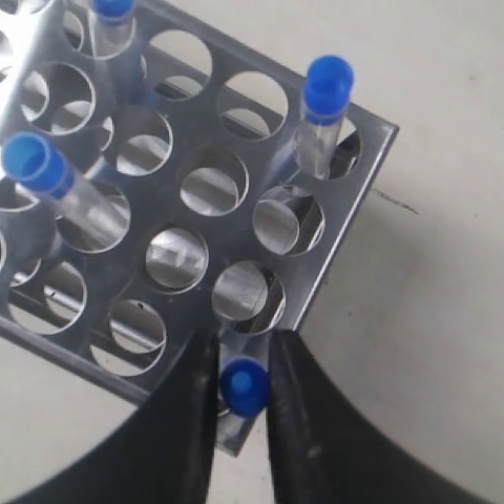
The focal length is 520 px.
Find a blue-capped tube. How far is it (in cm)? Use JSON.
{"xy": [245, 386], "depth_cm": 10.9}
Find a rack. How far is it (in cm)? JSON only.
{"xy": [176, 89], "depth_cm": 16.3}
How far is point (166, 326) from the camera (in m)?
0.150
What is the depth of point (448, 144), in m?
0.254
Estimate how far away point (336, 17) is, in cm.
25.6
